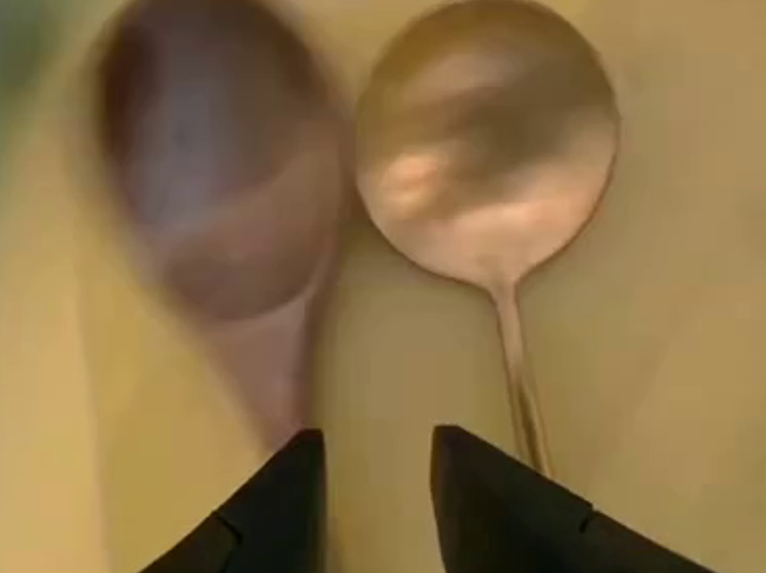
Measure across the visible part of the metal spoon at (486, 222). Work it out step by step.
Actual size ~ 4.2 cm
Opposite edges: (360, 194), (568, 241)
Size in pixels = sqrt((568 - 360)**2 + (241 - 194)**2) = 213 px
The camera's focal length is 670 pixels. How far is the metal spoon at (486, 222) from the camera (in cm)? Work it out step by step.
Depth = focal length * actual size / size in pixels = 670 * 4.2 / 213 = 13.2 cm
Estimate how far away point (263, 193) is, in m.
0.133
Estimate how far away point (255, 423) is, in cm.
14.8
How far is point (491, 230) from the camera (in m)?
0.133
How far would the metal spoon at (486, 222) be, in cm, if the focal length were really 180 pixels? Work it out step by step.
Depth = focal length * actual size / size in pixels = 180 * 4.2 / 213 = 3.5 cm
